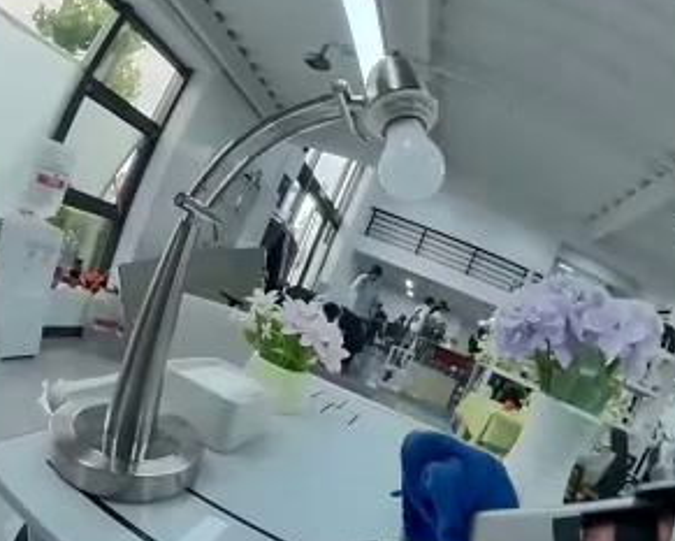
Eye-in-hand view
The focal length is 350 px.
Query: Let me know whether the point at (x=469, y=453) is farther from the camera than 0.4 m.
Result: No.
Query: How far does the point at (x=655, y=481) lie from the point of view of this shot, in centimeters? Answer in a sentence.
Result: Relative to the camera, the point at (x=655, y=481) sits at a depth of 9.8 cm.
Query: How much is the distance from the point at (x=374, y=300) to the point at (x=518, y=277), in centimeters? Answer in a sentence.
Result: Between the point at (x=374, y=300) and the point at (x=518, y=277), the distance is 161.3 cm.
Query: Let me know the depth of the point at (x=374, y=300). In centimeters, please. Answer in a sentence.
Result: Along the camera's viewing axis, the point at (x=374, y=300) is 395.2 cm out.
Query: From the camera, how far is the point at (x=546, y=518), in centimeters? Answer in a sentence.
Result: In camera coordinates, the point at (x=546, y=518) has a depth of 12.2 cm.
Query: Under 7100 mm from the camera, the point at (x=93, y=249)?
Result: Yes.
